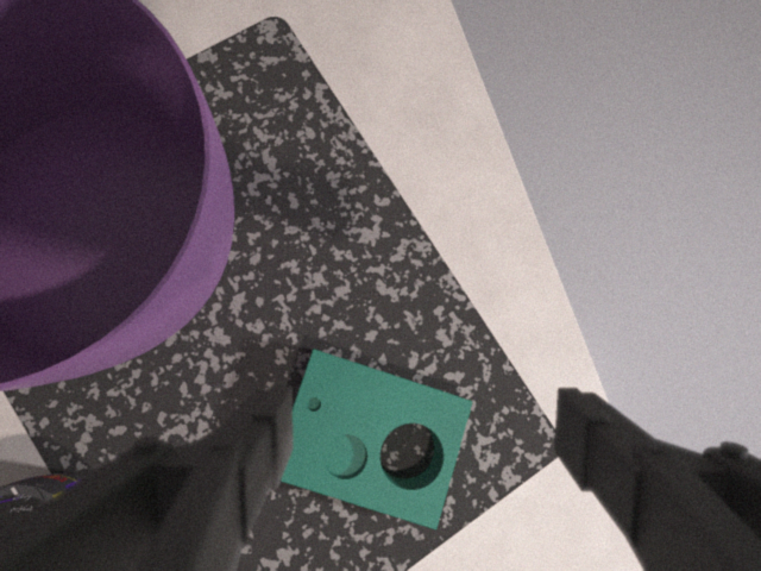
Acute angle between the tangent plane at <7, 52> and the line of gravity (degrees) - 6°
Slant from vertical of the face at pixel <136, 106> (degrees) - 15°
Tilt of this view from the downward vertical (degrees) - 10°
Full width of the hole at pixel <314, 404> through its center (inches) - 0.4 in
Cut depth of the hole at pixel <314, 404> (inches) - 0.2 in
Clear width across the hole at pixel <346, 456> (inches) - 1.2 in
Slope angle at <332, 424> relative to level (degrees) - 0°
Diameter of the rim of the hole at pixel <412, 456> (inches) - 1.8 in
